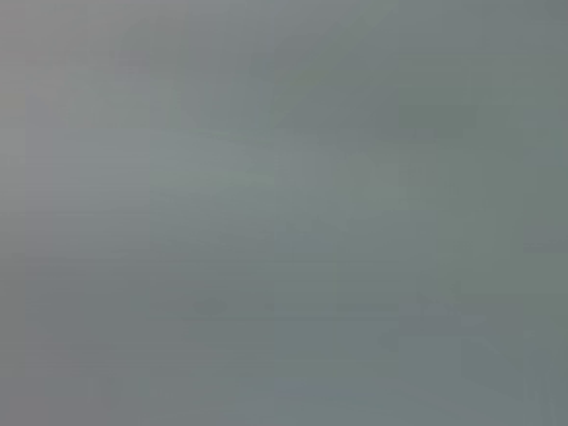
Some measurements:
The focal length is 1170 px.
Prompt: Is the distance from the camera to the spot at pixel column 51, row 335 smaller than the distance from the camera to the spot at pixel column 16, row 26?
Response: Yes

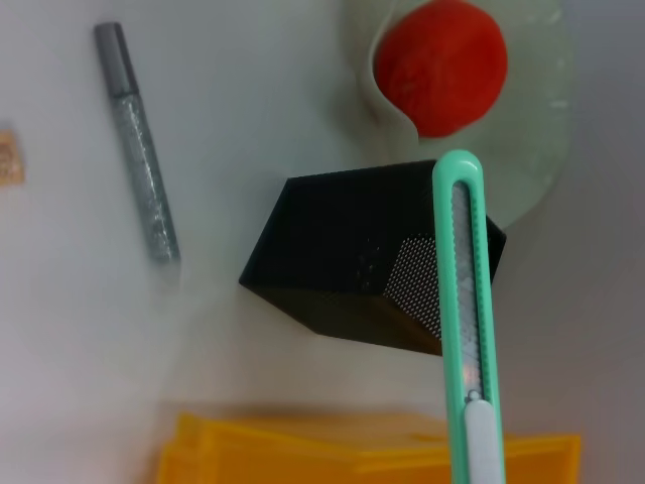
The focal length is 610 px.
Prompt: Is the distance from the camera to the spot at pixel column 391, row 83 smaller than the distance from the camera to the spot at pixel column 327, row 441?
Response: No

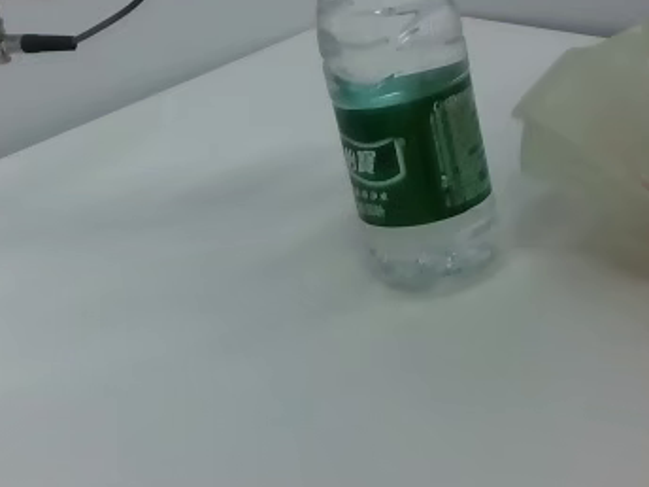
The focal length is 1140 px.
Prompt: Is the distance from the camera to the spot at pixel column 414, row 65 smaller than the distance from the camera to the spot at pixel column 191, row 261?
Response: Yes

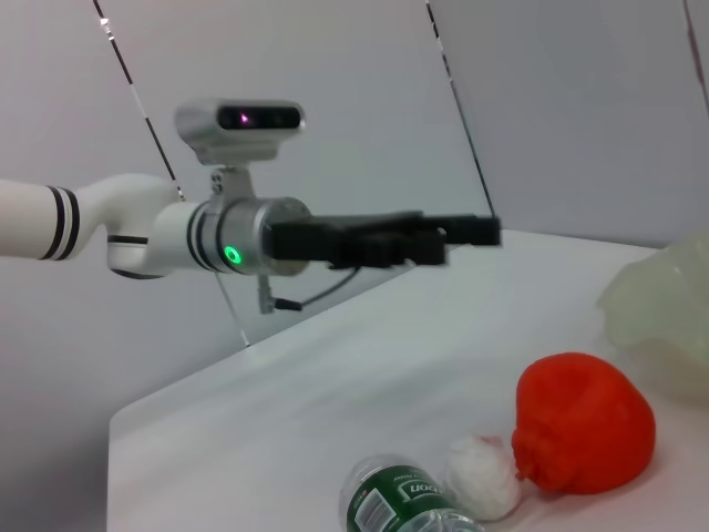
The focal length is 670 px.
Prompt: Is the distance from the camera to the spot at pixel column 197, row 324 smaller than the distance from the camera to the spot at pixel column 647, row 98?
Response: No

